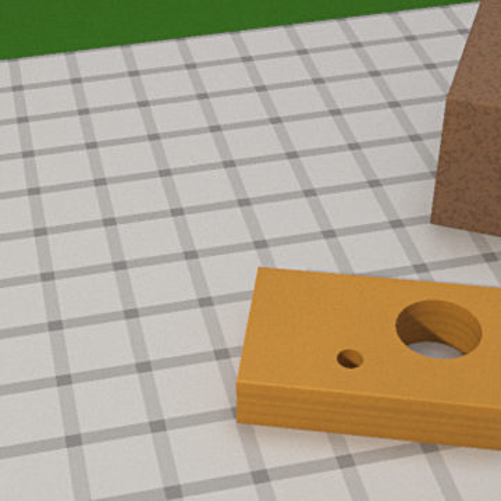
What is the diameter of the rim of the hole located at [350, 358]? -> approx. 7 millimeters
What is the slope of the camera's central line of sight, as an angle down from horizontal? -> approx. 40 degrees
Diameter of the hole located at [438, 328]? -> approx. 22 millimeters
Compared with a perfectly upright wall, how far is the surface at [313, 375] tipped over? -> approx. 90 degrees
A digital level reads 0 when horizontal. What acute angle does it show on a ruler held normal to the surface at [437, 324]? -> approx. 0 degrees
